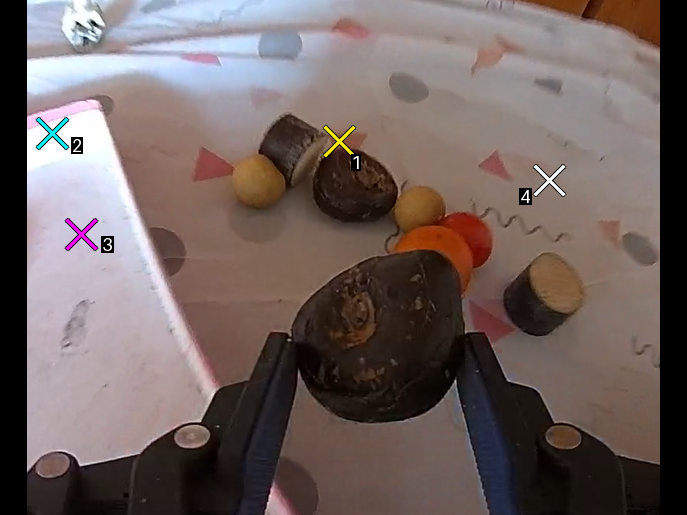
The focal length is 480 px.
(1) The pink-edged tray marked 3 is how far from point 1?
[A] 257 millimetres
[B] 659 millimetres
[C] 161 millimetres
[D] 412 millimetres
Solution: C
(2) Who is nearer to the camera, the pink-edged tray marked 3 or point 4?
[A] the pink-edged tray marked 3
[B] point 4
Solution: A
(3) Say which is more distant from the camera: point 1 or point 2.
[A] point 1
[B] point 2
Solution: A
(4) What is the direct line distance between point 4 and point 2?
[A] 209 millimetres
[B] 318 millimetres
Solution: B
